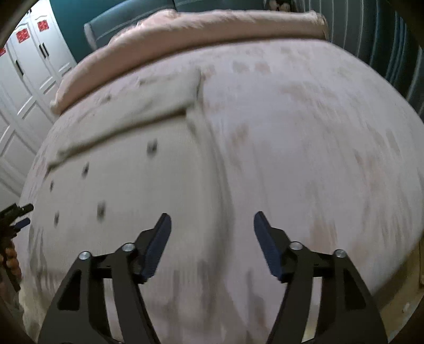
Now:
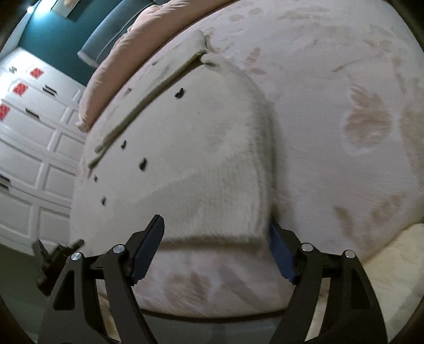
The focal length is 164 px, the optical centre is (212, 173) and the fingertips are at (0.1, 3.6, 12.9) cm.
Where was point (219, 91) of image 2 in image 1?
[191, 172]
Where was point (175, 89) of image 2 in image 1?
[148, 135]
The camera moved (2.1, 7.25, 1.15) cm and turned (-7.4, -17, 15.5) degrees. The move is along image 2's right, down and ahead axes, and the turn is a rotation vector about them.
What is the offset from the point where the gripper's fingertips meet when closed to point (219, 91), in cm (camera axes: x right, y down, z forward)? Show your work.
In image 1: (191, 172)
Lens distortion: too large to triangulate
Estimated depth: about 17.2 cm
Right of the camera: about 0.8 cm
Down from the camera: about -9.5 cm
Offset = (right, down, depth) - fingertips = (0.8, -9.5, 17.2) - (0.1, 3.6, 12.9) = (0.7, -13.1, 4.3) cm
Would closing now pinch that exact spot? no
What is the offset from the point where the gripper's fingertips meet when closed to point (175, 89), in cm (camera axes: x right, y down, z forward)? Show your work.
In image 1: (148, 135)
Lens distortion: too large to triangulate
Estimated depth: about 24.8 cm
Right of the camera: about -6.4 cm
Down from the camera: about -14.5 cm
Offset = (right, down, depth) - fingertips = (-6.4, -14.5, 24.8) - (0.1, 3.6, 12.9) = (-6.5, -18.1, 11.9) cm
Would closing now pinch that exact spot? no
